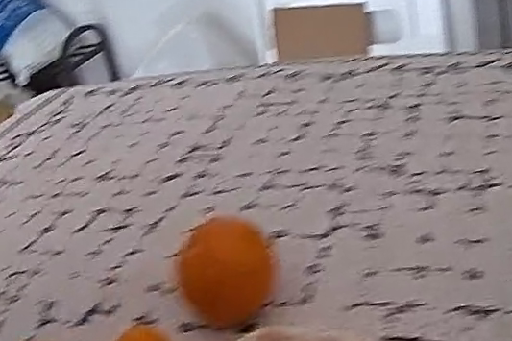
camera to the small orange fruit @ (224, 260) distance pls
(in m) 0.268
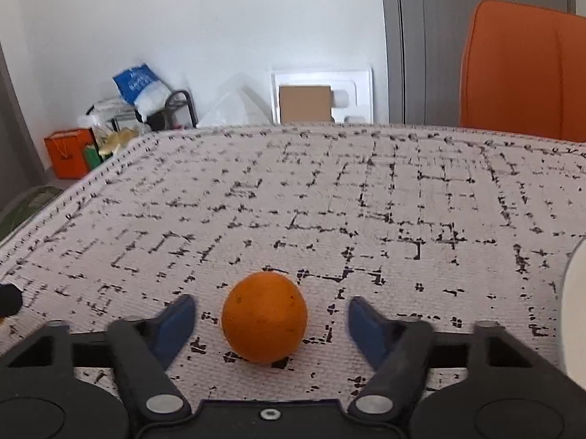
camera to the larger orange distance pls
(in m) 0.148
